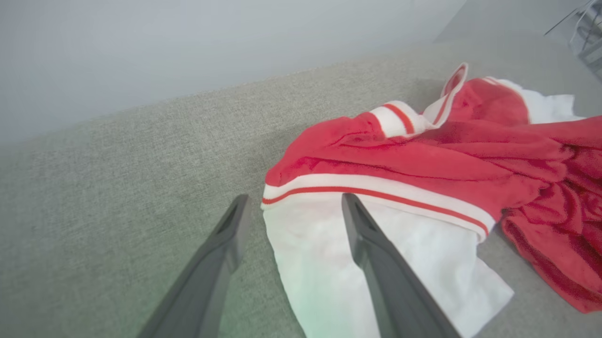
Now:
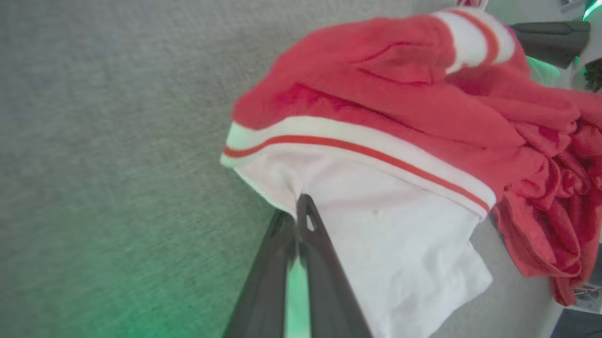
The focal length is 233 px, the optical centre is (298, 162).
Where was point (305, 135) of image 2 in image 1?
[317, 184]
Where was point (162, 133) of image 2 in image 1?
[229, 189]
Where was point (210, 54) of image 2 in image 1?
[256, 143]
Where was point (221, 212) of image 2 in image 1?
[262, 238]
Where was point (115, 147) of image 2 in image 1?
[203, 198]
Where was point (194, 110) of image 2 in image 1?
[247, 175]
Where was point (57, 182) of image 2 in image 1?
[172, 218]
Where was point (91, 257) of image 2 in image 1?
[185, 263]
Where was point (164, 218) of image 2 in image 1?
hidden
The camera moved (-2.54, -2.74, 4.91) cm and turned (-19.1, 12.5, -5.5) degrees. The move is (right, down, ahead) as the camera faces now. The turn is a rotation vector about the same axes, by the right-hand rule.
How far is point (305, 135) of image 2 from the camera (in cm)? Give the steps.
Same point in image 1: (317, 184)
Lens distortion: small
Without the rotation = (317, 184) rotated by (19.1, -12.5, 5.5) degrees = (267, 104)
Parallax in x = 267 - 305 = -38 px
Pixels from centre = 267 - 298 = -31 px
Depth = (focal length * move right - pixels from centre * move ahead) / parallax = (233 * (-2.54) - (-31) * 4.91) / (-38) = (-591.82 - (-152.21)) / (-38) = -439.61 / (-38) = 11.6 cm
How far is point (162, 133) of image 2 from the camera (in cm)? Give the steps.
Same point in image 1: (229, 189)
Lens distortion: small
Without the rotation = (229, 189) rotated by (19.1, -12.5, 5.5) degrees = (167, 99)
Parallax in y = 99 - 133 = -34 px
Pixels from centre = 99 - 162 = -63 px
Depth = (focal length * move down - pixels from centre * move ahead) / parallax = (233 * (-2.74) - (-63) * 4.91) / (-34) = (-638.42 - (-309.33)) / (-34) = -329.09 / (-34) = 9.7 cm
